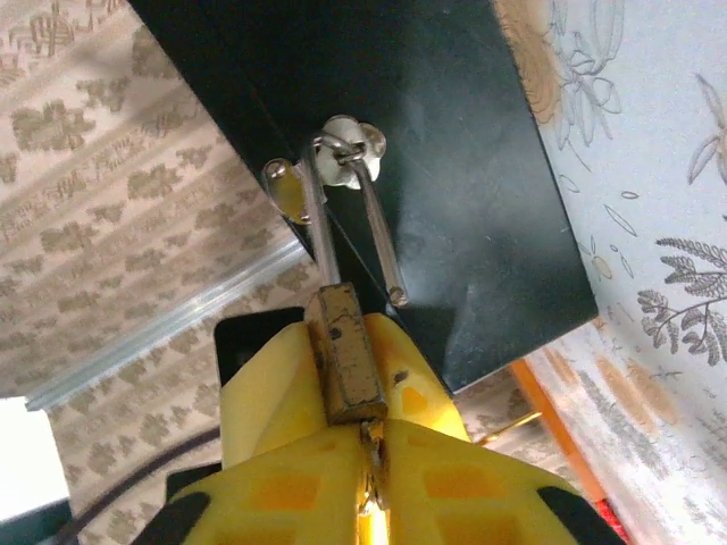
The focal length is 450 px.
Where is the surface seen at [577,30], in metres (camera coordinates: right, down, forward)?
(0.046, -0.053, 0.096)

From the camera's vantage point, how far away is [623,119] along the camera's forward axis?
98mm

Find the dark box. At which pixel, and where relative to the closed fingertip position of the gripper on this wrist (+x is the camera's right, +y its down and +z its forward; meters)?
(454, 170), offset (0.026, -0.067, 0.045)

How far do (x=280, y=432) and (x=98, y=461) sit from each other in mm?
1053

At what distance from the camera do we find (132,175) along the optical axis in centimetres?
53.2

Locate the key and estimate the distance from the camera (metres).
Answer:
[366, 436], 0.083 metres

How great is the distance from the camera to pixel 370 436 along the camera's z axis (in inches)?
3.30

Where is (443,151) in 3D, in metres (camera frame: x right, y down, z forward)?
(0.023, -0.036, 0.134)

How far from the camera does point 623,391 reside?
0.215 meters

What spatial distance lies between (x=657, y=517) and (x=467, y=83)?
337 millimetres

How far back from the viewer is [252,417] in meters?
0.085

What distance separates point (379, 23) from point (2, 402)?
3.622 ft

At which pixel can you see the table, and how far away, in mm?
[648, 170], 100 mm

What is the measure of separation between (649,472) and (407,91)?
0.265m

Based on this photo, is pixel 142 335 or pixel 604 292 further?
pixel 142 335

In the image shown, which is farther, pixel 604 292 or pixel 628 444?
pixel 628 444

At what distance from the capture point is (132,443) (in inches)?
35.37

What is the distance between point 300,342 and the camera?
0.095 m

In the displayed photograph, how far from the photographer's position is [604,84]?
0.320 feet

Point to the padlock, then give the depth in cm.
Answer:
(343, 353), 8.6 cm
